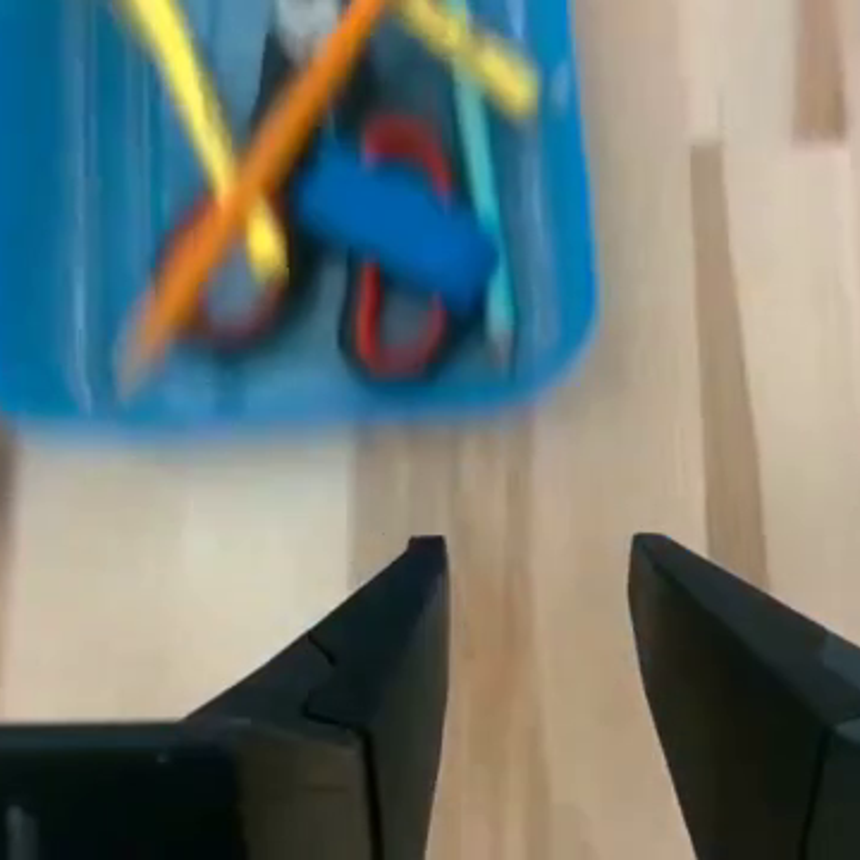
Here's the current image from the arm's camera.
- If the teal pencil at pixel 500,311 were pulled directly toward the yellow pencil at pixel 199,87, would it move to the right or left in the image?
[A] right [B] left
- B
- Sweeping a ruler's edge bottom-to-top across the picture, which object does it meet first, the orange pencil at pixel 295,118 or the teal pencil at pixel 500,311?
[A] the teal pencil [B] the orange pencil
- A
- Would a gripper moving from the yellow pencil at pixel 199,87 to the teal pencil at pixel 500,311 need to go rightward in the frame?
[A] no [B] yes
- B
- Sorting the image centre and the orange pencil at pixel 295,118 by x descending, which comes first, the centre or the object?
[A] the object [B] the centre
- B
